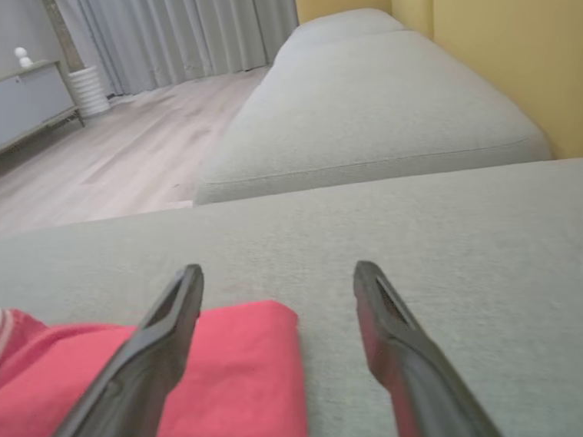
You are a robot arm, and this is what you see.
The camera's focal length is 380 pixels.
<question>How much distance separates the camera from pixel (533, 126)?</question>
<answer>22.6 in</answer>
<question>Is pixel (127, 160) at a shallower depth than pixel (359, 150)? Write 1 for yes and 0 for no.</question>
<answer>0</answer>
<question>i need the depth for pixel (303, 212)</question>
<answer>14.8 in</answer>
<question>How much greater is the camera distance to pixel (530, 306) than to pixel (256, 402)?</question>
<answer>2.2 in</answer>
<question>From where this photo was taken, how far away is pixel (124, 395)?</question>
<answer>2.6 in</answer>
